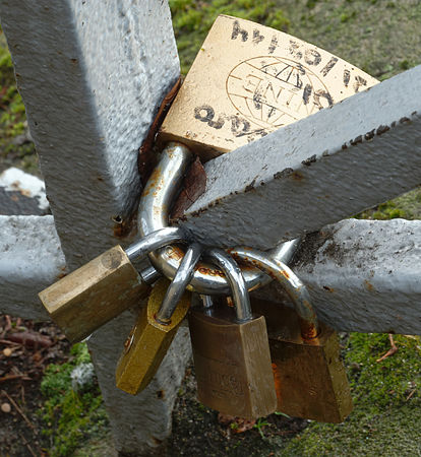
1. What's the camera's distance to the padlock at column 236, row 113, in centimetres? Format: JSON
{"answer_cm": 33.9}
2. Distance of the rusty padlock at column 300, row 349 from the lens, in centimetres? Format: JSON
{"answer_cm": 31.7}
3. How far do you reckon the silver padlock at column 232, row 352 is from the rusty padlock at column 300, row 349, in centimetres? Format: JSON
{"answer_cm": 2.6}
